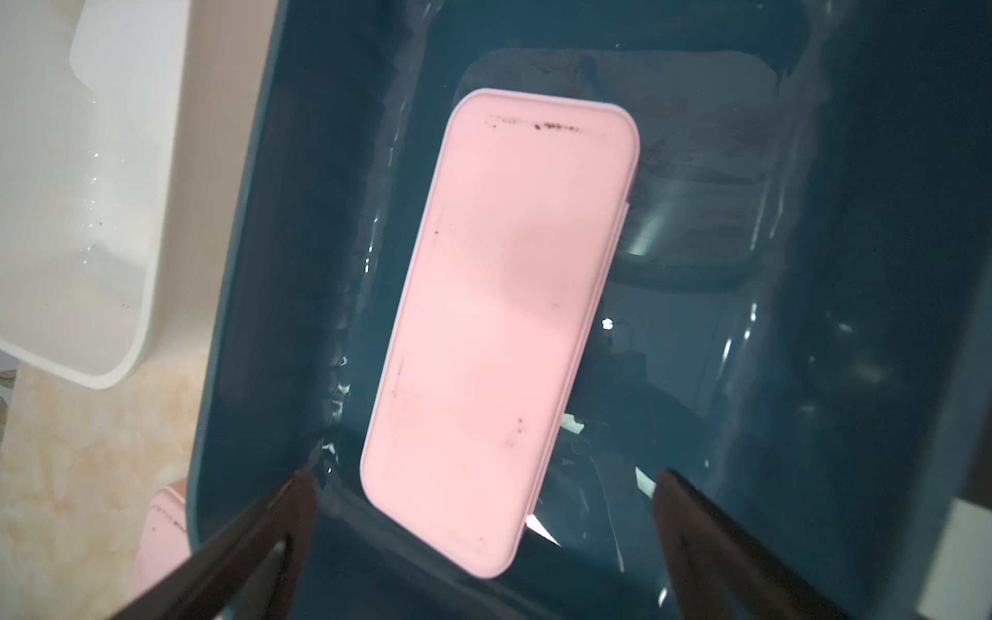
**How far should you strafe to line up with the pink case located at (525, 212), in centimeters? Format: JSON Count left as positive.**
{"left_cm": -1.6}

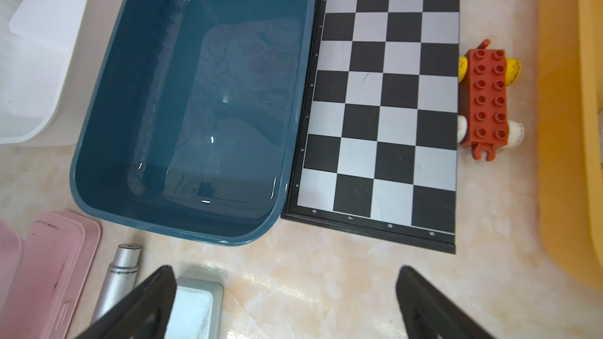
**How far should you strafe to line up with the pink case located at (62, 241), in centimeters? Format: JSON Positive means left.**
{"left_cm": 28.3}

